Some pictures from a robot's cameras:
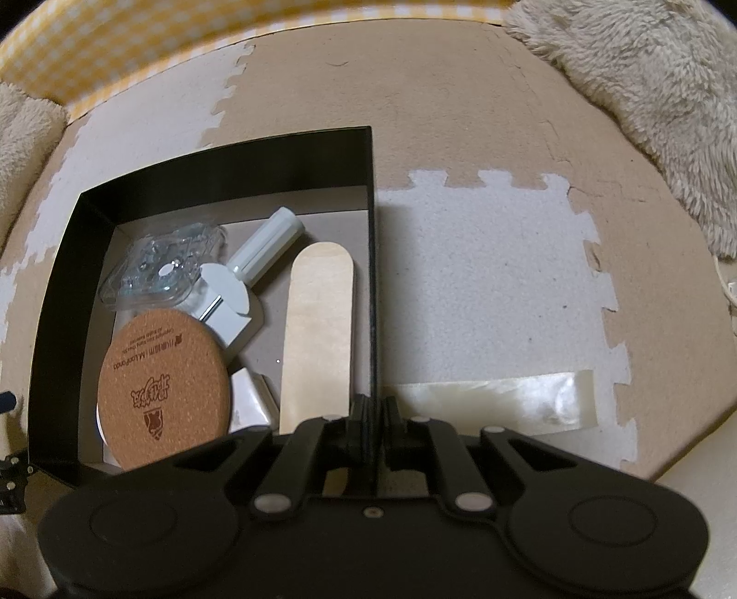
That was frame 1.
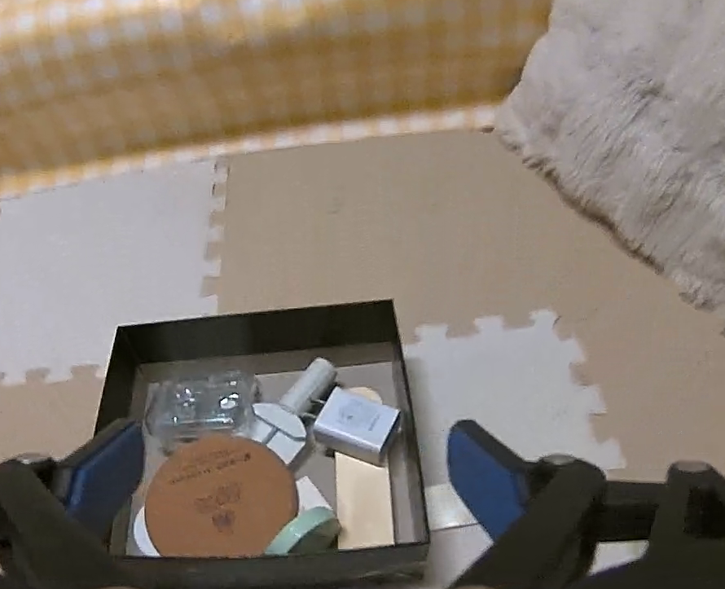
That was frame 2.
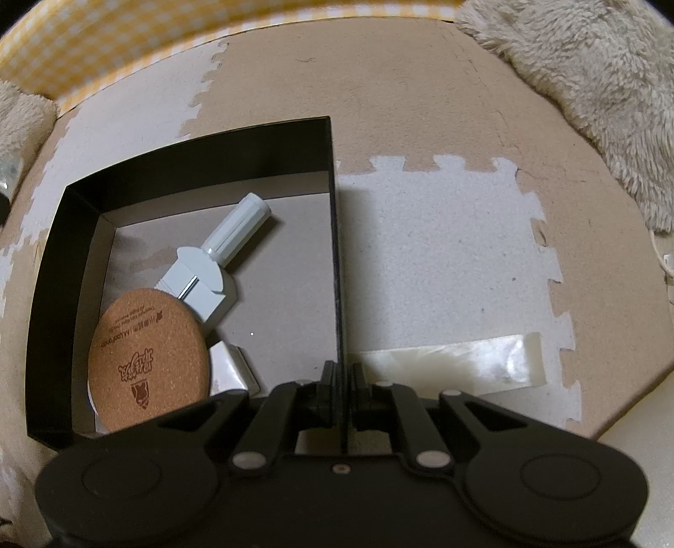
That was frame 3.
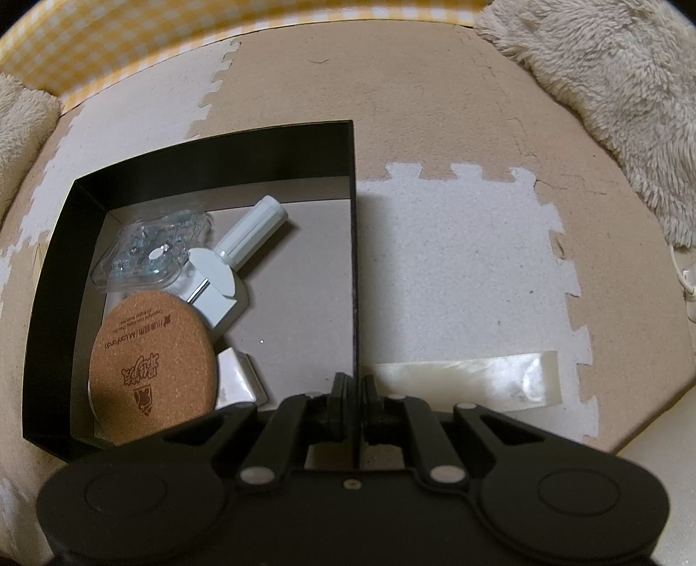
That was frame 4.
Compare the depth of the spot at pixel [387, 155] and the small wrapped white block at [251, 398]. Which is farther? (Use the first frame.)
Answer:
The spot at pixel [387, 155]
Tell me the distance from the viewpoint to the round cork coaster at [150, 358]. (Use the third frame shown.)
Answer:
147 mm
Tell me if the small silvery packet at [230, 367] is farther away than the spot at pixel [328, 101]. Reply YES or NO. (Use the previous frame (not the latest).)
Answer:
NO
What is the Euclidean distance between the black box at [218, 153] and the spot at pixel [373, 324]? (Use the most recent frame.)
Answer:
128 mm
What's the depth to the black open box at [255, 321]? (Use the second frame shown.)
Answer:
413 mm
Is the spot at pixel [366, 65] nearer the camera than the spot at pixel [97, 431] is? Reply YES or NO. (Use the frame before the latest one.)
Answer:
NO
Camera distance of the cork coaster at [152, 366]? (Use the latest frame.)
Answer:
146 mm
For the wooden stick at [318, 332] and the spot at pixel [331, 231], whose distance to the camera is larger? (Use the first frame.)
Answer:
The spot at pixel [331, 231]
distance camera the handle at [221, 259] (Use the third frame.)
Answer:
172 mm
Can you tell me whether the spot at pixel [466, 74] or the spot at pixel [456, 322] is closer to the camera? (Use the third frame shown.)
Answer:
The spot at pixel [456, 322]
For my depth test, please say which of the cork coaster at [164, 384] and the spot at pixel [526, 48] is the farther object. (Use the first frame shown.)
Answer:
The spot at pixel [526, 48]
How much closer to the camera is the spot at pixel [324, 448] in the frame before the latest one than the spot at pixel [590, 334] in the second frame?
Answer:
321 mm
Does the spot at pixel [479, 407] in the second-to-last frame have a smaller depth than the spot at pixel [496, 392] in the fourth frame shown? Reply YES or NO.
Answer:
YES
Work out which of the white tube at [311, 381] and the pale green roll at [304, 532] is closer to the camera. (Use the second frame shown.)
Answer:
The pale green roll
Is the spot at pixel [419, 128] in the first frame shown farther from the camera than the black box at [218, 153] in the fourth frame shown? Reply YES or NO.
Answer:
YES
